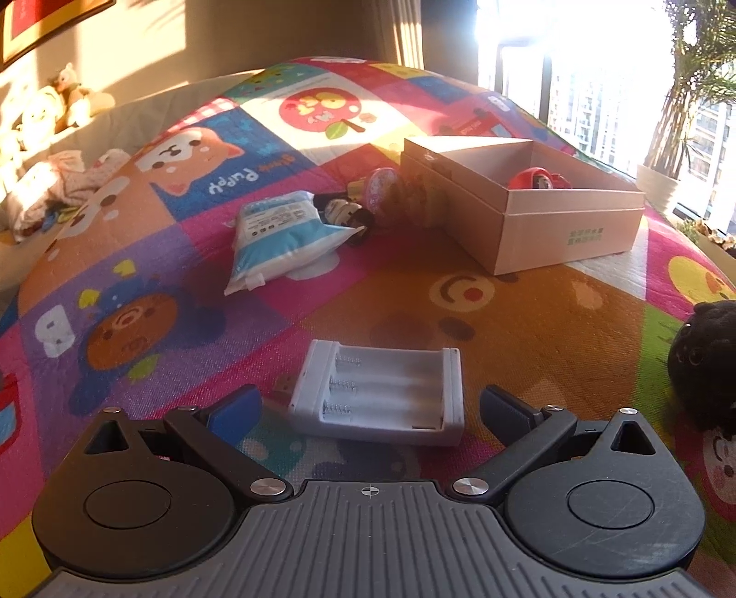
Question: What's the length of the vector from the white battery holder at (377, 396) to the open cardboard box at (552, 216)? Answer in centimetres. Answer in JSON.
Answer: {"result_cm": 18.6}

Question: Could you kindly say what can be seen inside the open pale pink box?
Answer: A red object

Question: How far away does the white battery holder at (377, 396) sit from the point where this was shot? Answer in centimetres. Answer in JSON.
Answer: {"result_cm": 15.7}

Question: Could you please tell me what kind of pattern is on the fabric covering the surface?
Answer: Colourful patchwork with cartoon animals

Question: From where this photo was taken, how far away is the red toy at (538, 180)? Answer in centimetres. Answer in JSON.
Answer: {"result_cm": 30.9}

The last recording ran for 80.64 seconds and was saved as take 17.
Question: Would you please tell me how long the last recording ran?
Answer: 80.64 seconds

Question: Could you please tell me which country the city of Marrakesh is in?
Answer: Morocco

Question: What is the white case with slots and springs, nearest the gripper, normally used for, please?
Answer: Holding or charging batteries

